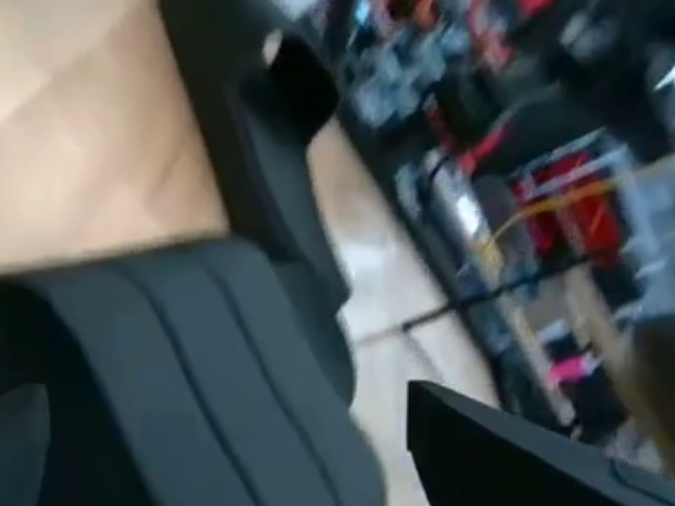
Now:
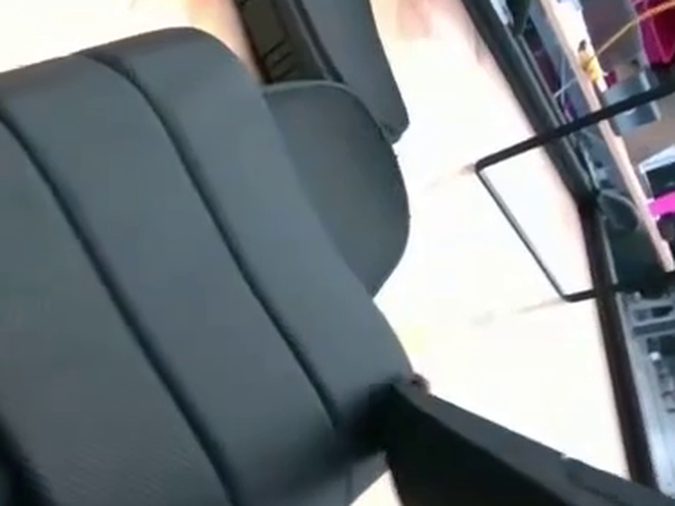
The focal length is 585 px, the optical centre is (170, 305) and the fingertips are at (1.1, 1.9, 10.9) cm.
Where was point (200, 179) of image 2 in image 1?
[246, 327]
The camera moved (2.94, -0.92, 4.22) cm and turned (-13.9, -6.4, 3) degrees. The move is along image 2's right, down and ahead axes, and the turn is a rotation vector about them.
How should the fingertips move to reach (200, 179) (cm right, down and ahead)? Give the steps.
Match in image 1: (246, 327)
Lens distortion: small
With the camera's turn undone = (246, 327) rotated by (13.9, 6.4, -3) degrees = (314, 176)
Shift in x = 314 - 200 = 114 px
Pixels from centre = 314 - 170 = 144 px
Depth = (focal length * move right - pixels from centre * move ahead) / shift = (585 * 2.94 - 144 * 4.22) / 114 = (1719.9 - 607.68) / 114 = 1112.22 / 114 = 9.8 cm
Right of the camera = (x - centre x) * depth / focal length = (200 - 170) * 9.8 / 585 = 0.5 cm
Down from the camera = (y - centre y) * depth / focal length = (179 - 305) * 9.8 / 585 = -2.1 cm
From the fingertips = (right, down, depth) - fingertips = (0.5, -2.1, 9.8) - (1.1, 1.9, 10.9) = (-0.6, -4.0, -1.1) cm
Between the fingers? no
